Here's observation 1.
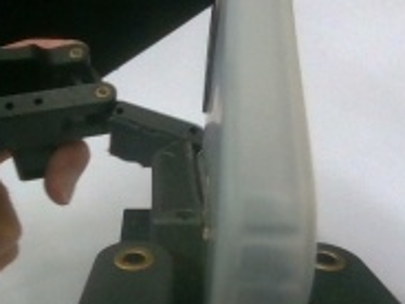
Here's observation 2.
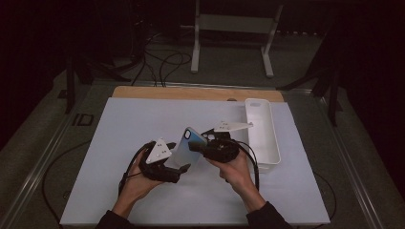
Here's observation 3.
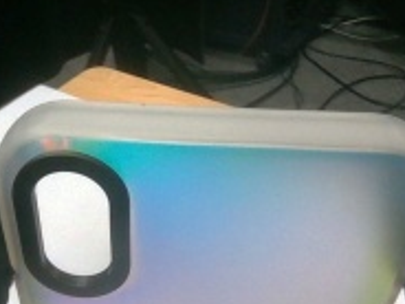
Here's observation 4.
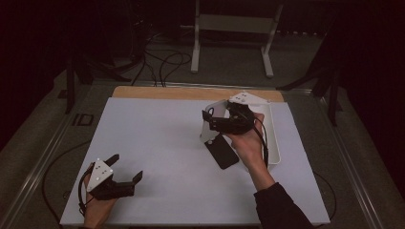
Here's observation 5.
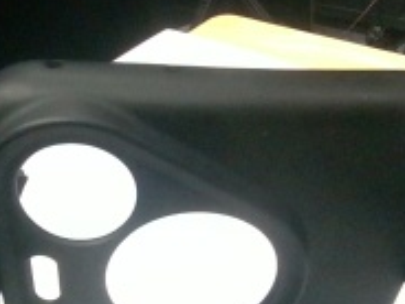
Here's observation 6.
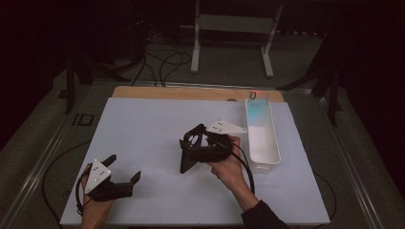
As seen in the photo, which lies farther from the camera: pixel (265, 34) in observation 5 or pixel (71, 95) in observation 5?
pixel (265, 34) in observation 5
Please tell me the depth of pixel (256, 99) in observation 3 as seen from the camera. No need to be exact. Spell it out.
one hundred sixty-six centimetres
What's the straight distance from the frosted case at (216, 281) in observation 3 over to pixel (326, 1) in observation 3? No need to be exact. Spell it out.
two hundred centimetres
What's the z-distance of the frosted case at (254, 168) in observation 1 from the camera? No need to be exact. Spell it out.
six centimetres
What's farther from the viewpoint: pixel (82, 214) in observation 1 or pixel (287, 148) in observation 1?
pixel (82, 214) in observation 1
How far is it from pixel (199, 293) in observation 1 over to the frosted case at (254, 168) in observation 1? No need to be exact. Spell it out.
three centimetres
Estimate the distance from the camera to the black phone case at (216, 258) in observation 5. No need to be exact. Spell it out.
eight centimetres
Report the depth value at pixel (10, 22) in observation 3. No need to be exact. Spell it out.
one hundred twenty-eight centimetres
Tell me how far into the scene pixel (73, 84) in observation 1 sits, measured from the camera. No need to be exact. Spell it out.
eighteen centimetres
